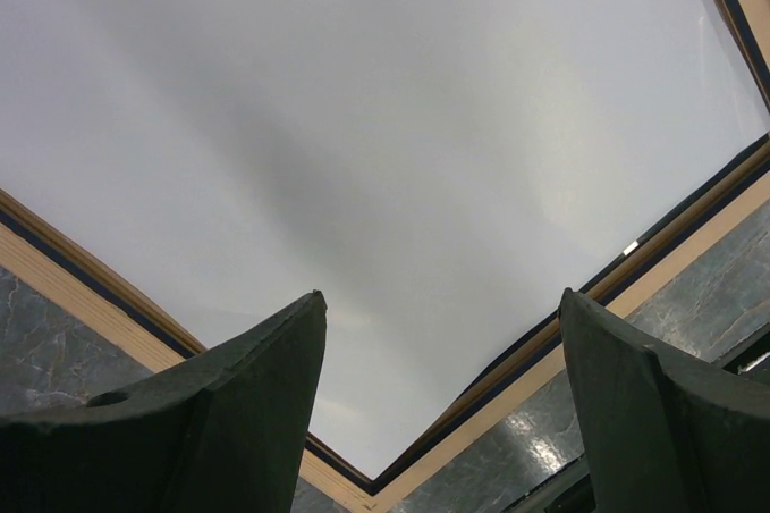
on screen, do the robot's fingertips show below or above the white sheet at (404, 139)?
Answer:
below
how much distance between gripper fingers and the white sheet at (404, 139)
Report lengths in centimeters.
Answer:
11.2
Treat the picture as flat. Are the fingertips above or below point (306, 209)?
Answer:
below
